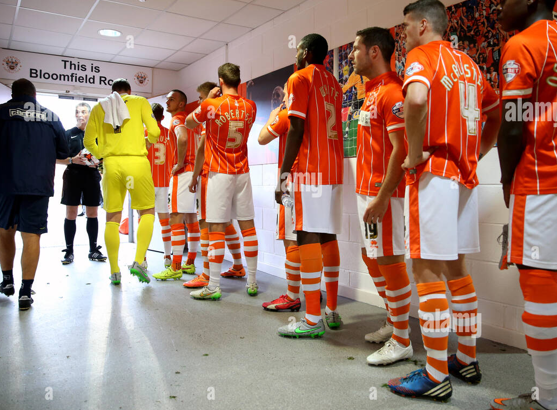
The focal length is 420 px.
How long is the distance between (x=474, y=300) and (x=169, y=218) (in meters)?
3.56

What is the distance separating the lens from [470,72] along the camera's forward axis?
174 cm

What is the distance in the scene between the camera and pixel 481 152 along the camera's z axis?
6.30 feet

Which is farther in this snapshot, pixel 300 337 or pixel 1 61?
pixel 1 61

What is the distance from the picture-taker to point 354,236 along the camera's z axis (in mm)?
3568

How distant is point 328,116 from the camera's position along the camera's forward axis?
2499mm

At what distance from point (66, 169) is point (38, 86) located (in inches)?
69.7

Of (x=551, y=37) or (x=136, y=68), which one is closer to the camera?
(x=551, y=37)

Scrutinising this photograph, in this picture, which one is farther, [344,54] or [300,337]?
[344,54]

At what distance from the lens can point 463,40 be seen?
2.67 metres

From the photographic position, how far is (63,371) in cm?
207

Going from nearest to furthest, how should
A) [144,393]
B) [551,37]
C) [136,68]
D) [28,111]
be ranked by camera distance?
1. [551,37]
2. [144,393]
3. [28,111]
4. [136,68]

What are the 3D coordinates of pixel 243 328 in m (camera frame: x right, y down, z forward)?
(-0.22, 0.79, 2.73)

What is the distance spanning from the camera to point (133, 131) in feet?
12.4

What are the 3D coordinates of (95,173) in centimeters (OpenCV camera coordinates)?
(-225, -38, 532)

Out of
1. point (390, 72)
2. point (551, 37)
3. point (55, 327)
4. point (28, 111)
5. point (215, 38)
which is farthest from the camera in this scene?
point (215, 38)

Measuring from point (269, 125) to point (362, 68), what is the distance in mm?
765

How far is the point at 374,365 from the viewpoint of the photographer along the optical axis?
2.11 metres

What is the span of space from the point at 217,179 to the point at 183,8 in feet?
7.23

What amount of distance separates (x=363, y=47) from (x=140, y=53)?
4804mm

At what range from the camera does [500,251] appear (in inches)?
96.9

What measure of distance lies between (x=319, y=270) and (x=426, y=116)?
113 centimetres

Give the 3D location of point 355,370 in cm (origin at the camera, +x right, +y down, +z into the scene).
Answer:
(38, 81, 206)
